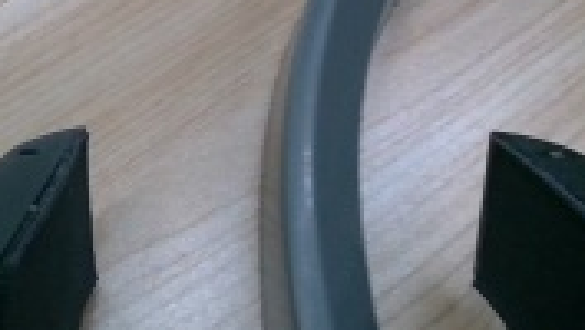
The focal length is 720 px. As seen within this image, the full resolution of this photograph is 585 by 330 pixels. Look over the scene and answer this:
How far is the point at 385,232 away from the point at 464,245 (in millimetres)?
13

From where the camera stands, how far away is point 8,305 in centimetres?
6.7

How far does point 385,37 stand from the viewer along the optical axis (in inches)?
5.49

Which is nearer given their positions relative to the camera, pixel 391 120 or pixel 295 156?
pixel 295 156

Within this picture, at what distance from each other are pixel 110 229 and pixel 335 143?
38 millimetres

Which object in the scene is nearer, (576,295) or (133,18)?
(576,295)

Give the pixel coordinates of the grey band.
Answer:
(335,242)

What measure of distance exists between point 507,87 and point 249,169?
0.052 meters

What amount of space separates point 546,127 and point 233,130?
5.7 cm

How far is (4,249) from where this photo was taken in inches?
2.67

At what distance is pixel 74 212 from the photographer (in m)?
0.085

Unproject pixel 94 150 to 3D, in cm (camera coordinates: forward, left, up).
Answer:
(11.8, 3.3, 0.3)

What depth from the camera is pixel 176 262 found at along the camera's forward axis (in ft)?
0.362

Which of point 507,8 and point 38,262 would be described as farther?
point 507,8

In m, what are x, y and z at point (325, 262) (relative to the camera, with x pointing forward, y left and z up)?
(0.096, -0.004, -0.013)

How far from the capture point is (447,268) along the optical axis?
0.385ft

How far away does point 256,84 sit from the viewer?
129 mm

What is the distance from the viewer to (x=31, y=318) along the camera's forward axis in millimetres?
73
